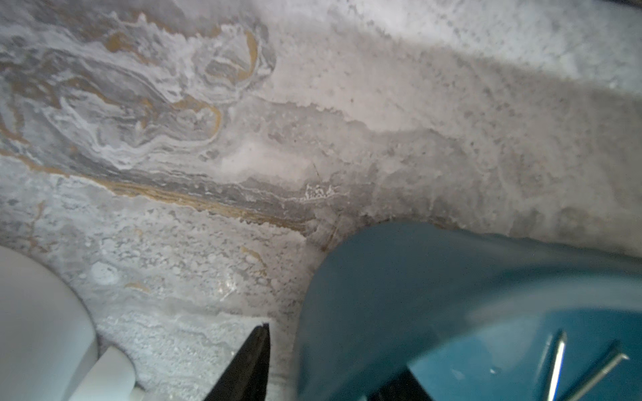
From where this photo was taken, how far away is the surface at (222, 52)?

~0.079 meters

How far from the surface at (121, 293) is the surface at (570, 134)?

~0.204 meters

How far away from the viewer does the surface at (260, 321) sit?

~0.106 meters

Tell me how far into the scene the surface at (570, 134) sits, measured from the camera.

~0.096 meters

The surface at (265, 162) is how far from the camera?

~0.089 meters

Depth to the surface at (168, 236), please.

~0.093 meters

Please give distance of the surface at (260, 321) from the surface at (222, 52).

~0.105 meters

Estimate the real-world distance between the surface at (265, 162) and the surface at (168, 236).

~0.050 meters

